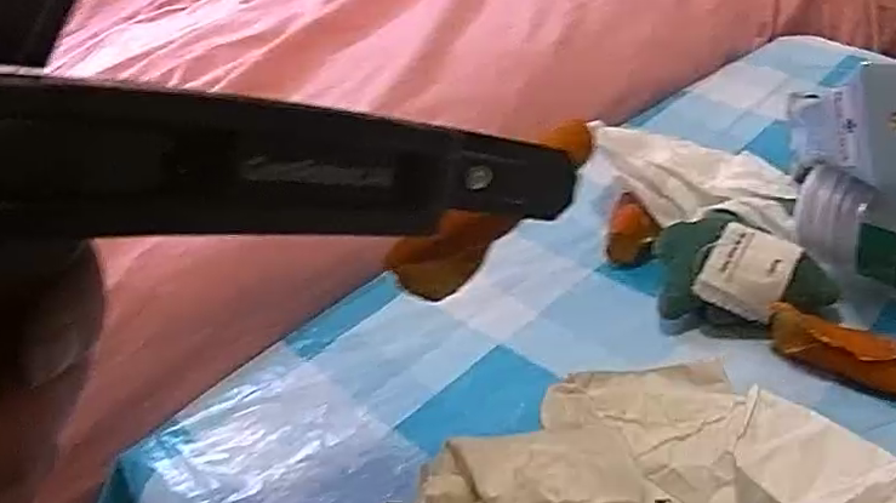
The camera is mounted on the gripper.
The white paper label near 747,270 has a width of 3 centimeters.
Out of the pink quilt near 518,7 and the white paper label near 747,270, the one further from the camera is the pink quilt.
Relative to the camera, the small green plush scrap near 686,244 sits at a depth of 28 centimeters.
